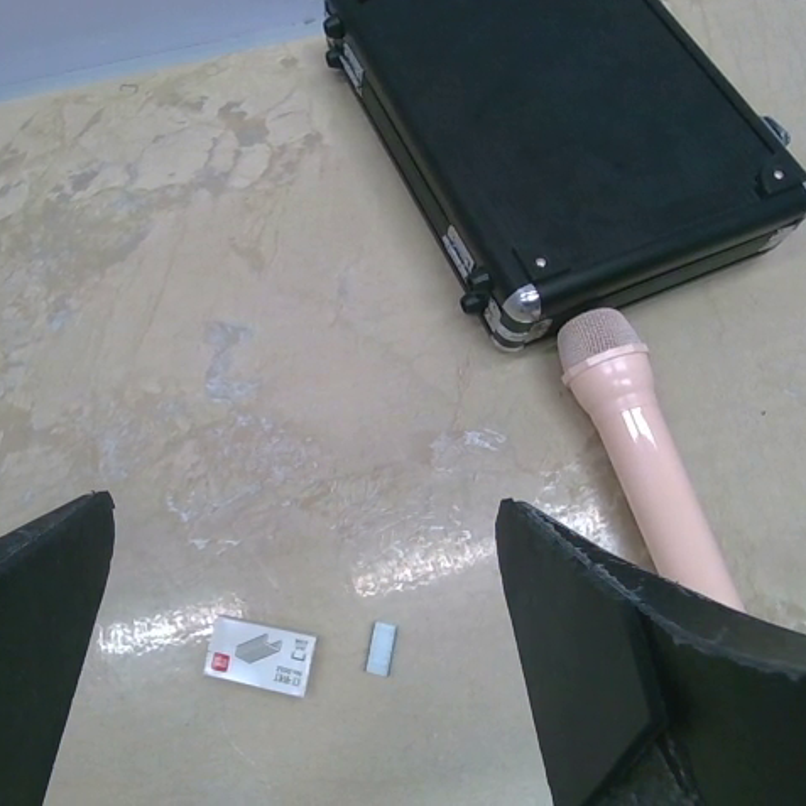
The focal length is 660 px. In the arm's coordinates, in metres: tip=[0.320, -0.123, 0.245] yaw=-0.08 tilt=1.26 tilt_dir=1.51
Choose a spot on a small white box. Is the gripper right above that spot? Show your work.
Small white box: pixel (267, 658)
Where the gripper would land: (341, 620)
Error right in the picture ≈ -0.036 m
Error up in the picture ≈ -0.021 m
Picture right, in the arm's axes = (cos(yaw), sin(yaw)) = (cos(-0.08), sin(-0.08)) = (0.997, -0.080)
Picture up, in the arm's axes = (-sin(yaw), cos(yaw)) = (0.080, 0.997)
Move = error right * picture right + error up * picture up = -0.036 * (0.997, -0.080) + (-0.021) * (0.080, 0.997) = (-0.038, -0.018) m
Goal = tip + move = (0.320, -0.123) + (-0.038, -0.018) = (0.282, -0.141) m
Distance to move = sqrt((-0.038)^2 + (-0.018)^2) = 0.042 m
Lined up (within 0.02 m)? 0.042 >= 0.02, so no
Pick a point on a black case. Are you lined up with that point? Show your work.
Black case: pixel (587, 168)
Where the gripper would land: (341, 620)
Error right in the picture ≈ 0.150 m
Error up in the picture ≈ 0.249 m
Picture right, in the arm's axes = (cos(yaw), sin(yaw)) = (cos(-0.08), sin(-0.08)) = (0.997, -0.080)
Picture up, in the arm's axes = (-sin(yaw), cos(yaw)) = (0.080, 0.997)
Move = error right * picture right + error up * picture up = 0.150 * (0.997, -0.080) + 0.249 * (0.080, 0.997) = (0.169, 0.236) m
Goal = tip + move = (0.320, -0.123) + (0.169, 0.236) = (0.489, 0.113) m
Distance to move = sqrt(0.169^2 + 0.236^2) = 0.290 m
Lined up (within 0.02 m)? 0.290 >= 0.02, so no
